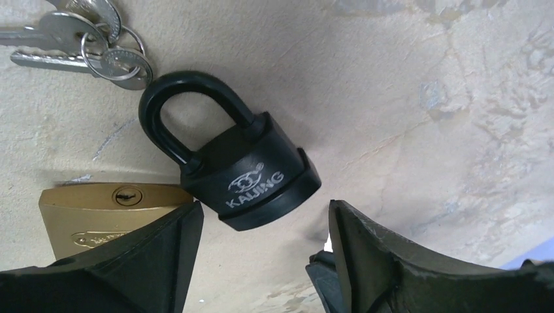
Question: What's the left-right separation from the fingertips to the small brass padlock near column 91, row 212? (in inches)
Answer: 3.1 left

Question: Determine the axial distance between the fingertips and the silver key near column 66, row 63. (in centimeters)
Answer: 1.1

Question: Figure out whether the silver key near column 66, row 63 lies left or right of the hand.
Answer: left

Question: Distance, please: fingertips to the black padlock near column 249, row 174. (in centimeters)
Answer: 3.4

